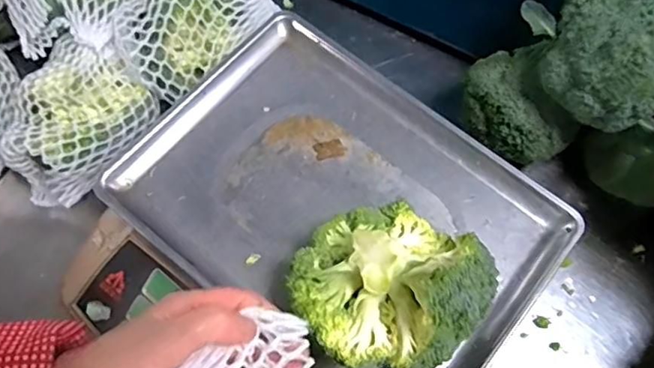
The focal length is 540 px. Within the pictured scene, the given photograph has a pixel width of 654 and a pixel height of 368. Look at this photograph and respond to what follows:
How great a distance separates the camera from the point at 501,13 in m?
0.578

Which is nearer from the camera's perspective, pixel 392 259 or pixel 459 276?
pixel 459 276

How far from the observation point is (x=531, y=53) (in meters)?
0.510

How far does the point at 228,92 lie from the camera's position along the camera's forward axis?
48.8 centimetres

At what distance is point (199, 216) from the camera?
45.2 cm

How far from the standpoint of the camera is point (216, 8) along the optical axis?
52.6 cm

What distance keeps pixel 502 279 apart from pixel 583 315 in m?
0.163

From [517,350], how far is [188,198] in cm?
34.4

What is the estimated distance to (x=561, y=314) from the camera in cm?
52.8

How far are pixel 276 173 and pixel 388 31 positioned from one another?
28.2 cm

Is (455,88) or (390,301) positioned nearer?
(390,301)

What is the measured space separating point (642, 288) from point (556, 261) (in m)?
0.193

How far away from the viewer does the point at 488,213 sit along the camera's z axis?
0.454 m

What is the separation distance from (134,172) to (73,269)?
12.2 cm

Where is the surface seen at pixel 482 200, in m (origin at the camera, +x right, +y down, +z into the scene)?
(0.134, 0.015, 0.458)

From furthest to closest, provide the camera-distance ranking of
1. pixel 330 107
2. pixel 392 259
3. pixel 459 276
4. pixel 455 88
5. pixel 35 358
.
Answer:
pixel 455 88
pixel 330 107
pixel 392 259
pixel 459 276
pixel 35 358

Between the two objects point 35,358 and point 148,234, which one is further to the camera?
point 148,234

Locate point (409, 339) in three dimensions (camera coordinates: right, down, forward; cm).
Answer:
(5.3, 10.0, 33.6)

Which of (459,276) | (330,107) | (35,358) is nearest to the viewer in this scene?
(35,358)

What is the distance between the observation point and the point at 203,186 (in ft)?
1.525

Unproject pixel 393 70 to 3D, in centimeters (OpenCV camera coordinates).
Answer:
(8.0, -13.4, 65.0)

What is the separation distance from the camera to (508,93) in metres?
0.509

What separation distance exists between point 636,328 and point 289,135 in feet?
1.302
